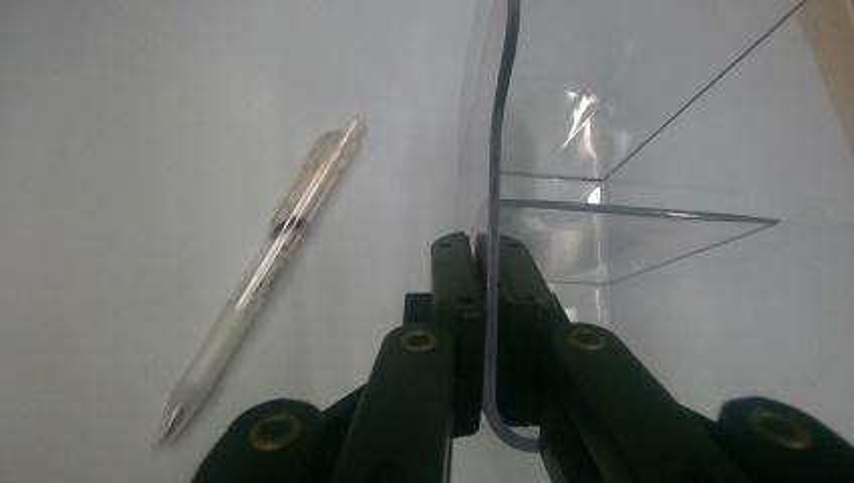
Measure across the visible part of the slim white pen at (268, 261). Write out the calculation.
Physical size ≈ 14.5 cm
Edges: (164, 442), (344, 130)
Size in the image = √((344 - 164)² + (442 - 130)²) = 360 px
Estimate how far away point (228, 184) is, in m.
0.188
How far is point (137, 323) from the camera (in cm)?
16.9
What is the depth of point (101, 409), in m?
0.159
